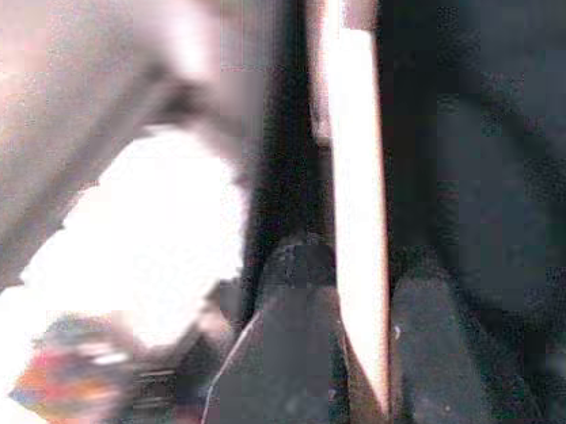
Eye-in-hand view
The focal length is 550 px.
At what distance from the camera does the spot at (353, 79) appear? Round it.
9 cm

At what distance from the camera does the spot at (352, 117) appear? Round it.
8 cm

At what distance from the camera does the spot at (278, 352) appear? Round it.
6 cm

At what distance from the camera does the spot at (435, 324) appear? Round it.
7 cm

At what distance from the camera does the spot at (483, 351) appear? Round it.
6 cm

